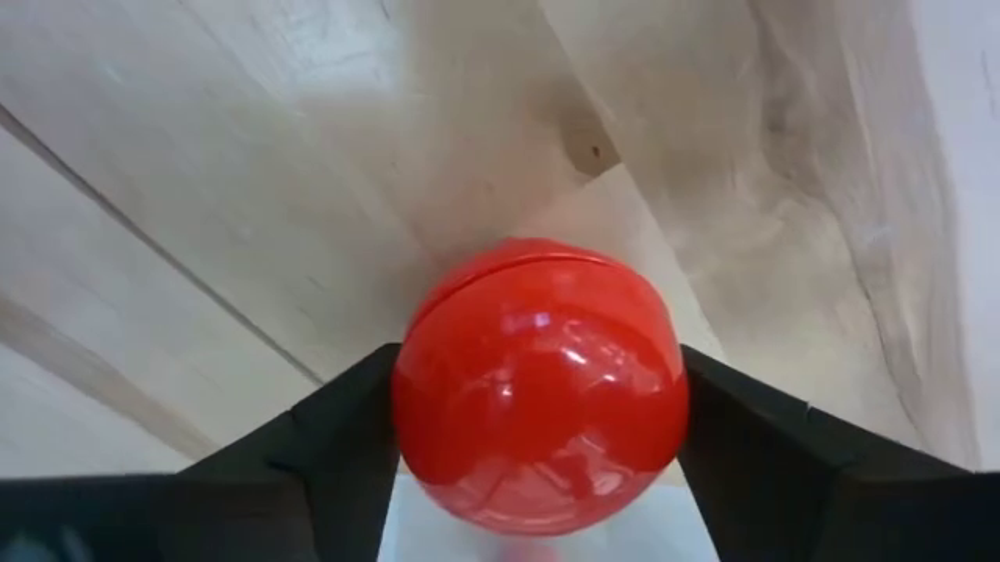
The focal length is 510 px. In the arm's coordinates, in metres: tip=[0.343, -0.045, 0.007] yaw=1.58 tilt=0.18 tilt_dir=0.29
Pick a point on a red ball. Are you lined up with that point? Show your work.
Red ball: pixel (539, 383)
Going straight down, the gripper lands at: (548, 368)
Error right in the picture ≈ -0.005 m
Error up in the picture ≈ 0.019 m (measured parallel to the ground, though from here the point appears below the landing spot)
Picture right, in the arm's axes = (cos(yaw), sin(yaw)) = (cos(1.58), sin(1.58)) = (-0.009, 1.000)
Picture up, in the arm's axes = (-sin(yaw), cos(yaw)) = (-1.000, -0.009)
Move = error right × picture right + error up × picture up = -0.005 × (-0.009, 1.000) + 0.019 × (-1.000, -0.009) = (-0.019, -0.005) m
Goal = tip + move = (0.343, -0.045) + (-0.019, -0.005) = (0.324, -0.050) m
Distance to move = √((-0.019)² + (-0.005)²) = 0.01965 m
Lined up (within 0.02 m)? 0.01965 < 0.02, so yes
